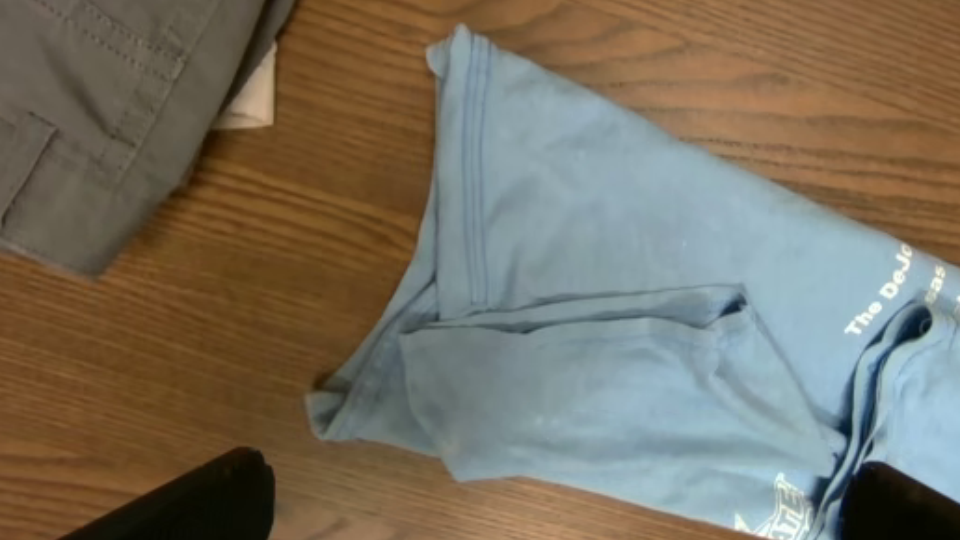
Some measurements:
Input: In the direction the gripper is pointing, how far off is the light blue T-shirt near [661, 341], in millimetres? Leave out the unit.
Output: 186
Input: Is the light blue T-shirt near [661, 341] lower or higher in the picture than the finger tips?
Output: higher
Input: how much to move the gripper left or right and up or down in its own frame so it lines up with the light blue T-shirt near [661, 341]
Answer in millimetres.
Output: right: 50 / down: 94
